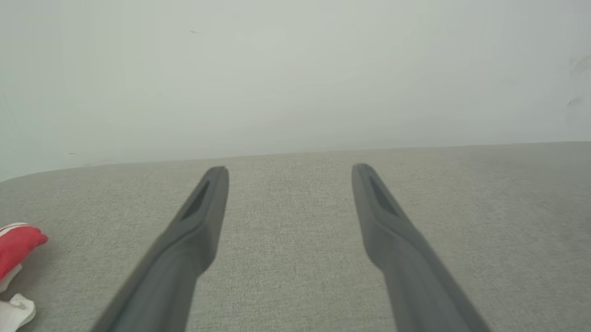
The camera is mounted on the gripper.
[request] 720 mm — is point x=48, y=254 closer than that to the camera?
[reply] yep
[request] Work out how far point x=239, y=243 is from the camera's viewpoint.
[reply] 305 mm
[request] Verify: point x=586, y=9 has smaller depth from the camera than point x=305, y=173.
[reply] nope
